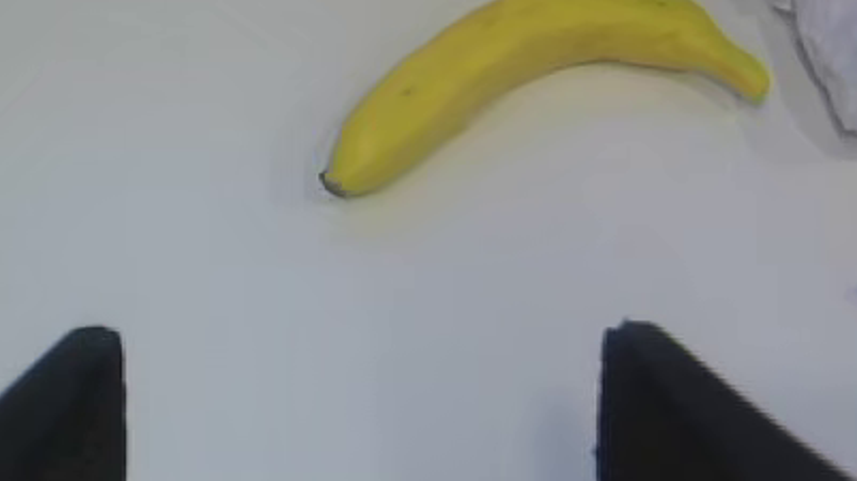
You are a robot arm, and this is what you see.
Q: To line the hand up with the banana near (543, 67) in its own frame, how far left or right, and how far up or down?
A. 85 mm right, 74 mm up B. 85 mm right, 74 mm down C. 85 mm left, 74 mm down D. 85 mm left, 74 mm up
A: B. 85 mm right, 74 mm down
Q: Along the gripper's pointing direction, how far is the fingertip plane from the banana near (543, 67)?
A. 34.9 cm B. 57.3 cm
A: A. 34.9 cm
